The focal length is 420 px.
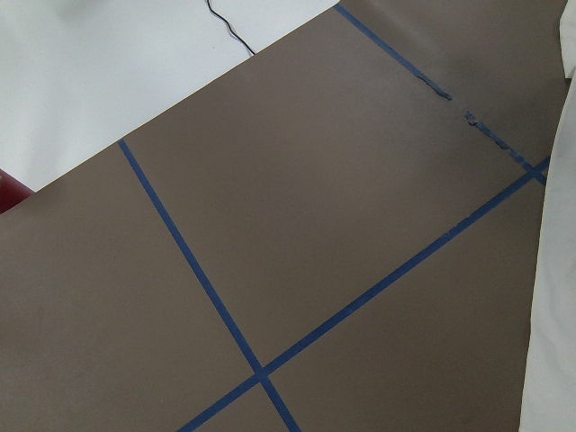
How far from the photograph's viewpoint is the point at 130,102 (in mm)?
799

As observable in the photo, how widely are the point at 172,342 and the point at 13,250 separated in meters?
0.275

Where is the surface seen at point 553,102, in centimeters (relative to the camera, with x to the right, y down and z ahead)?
(34.4, -15.1, 54.2)

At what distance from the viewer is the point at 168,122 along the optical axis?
2.049 feet

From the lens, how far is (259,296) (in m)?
0.496

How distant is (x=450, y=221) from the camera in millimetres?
497

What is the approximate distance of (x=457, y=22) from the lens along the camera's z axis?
619 millimetres

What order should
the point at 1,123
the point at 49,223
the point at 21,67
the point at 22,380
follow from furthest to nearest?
the point at 21,67, the point at 1,123, the point at 49,223, the point at 22,380

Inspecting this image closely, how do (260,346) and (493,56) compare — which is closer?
(260,346)

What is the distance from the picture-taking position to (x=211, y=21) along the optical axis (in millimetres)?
856

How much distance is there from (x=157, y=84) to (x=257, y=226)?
44.1 centimetres

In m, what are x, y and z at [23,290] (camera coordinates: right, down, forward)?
(-0.346, 0.094, 0.546)

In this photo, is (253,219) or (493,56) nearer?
(253,219)

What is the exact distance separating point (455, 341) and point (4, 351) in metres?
0.534

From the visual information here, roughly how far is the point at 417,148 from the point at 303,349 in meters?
0.291

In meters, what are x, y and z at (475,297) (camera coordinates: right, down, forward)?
(0.205, 0.087, 0.458)

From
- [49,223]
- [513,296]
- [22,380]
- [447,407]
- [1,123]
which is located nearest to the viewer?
[447,407]

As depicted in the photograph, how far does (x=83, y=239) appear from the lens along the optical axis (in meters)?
0.564

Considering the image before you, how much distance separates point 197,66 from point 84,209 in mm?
378

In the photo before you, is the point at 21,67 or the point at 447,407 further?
the point at 21,67

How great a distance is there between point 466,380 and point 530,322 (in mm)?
92

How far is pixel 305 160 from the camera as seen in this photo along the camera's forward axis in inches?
22.16

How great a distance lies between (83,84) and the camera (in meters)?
0.840
